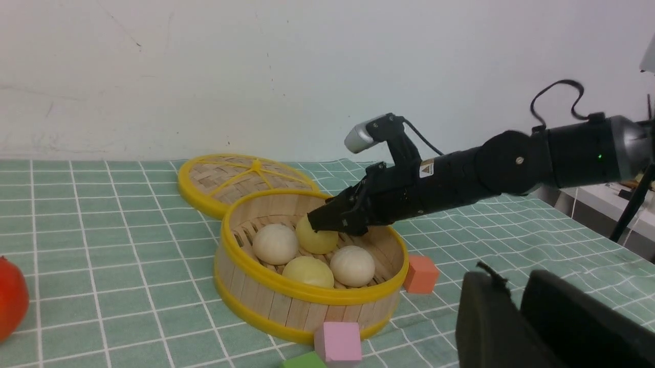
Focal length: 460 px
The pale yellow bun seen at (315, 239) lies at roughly 56.7 centimetres from the camera.
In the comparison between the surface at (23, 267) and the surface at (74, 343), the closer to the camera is the surface at (74, 343).
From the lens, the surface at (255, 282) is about 45.3 centimetres away.
